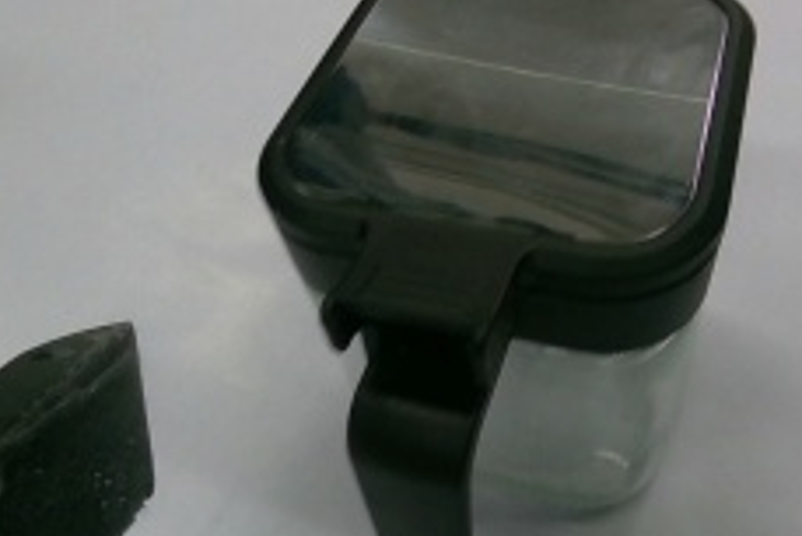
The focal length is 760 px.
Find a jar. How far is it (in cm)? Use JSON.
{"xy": [506, 218], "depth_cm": 10.6}
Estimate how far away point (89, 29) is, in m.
0.324
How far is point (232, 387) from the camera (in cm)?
20.4
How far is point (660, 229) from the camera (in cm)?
10.1
